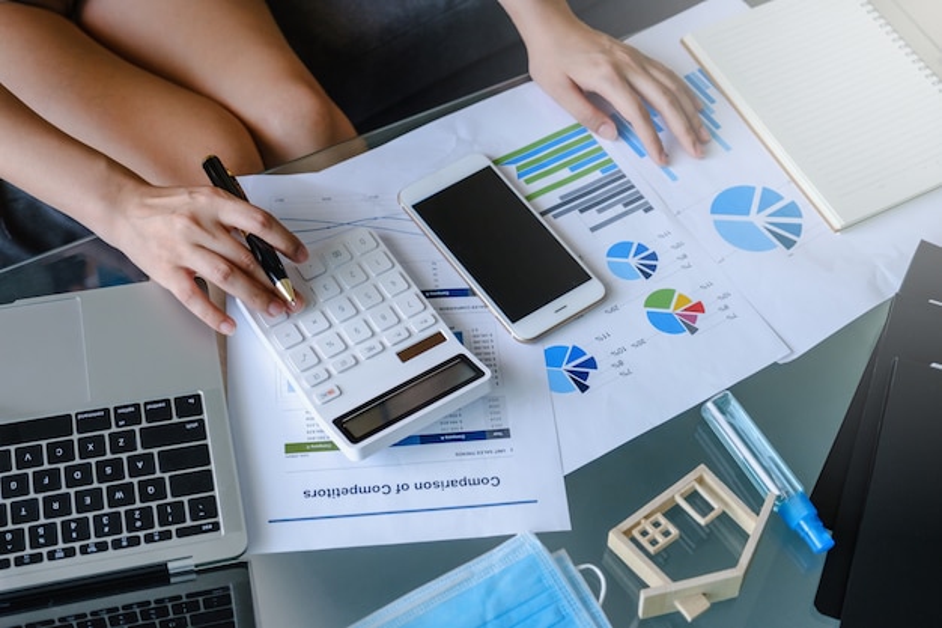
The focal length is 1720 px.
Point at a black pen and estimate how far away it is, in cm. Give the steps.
Position in the image: (250, 238)
Endpoints: (209, 155), (292, 304)
Span in the image = √((292 - 209)² + (304 - 155)²) = 171 px
Real span ≈ 11.1 cm
Depth = focal length · real span / span in the image = 1720 · 11.1 / 171 = 111.6 cm
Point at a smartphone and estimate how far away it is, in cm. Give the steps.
Position in the image: (501, 247)
Endpoints: (429, 175), (572, 317)
Span in the image = √((572 - 429)² + (317 - 175)²) = 202 px
Real span ≈ 13.7 cm
Depth = focal length · real span / span in the image = 1720 · 13.7 / 202 = 116.7 cm
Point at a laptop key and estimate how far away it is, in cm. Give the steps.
Position in the image: (173, 434)
Endpoints: (140, 438), (205, 428)
Span in the image = √((205 - 140)² + (438 - 428)²) = 66 px
Real span ≈ 4.1 cm
Depth = focal length · real span / span in the image = 1720 · 4.1 / 66 = 106.8 cm
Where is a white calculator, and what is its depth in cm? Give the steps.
Position in the image: (367, 345)
Endpoints: (301, 267), (428, 423)
Span in the image = √((428 - 301)² + (423 - 267)²) = 201 px
Real span ≈ 13.0 cm
Depth = focal length · real span / span in the image = 1720 · 13.0 / 201 = 111.2 cm
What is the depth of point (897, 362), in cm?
114.5
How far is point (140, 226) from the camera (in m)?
1.15
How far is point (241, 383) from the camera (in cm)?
111.3
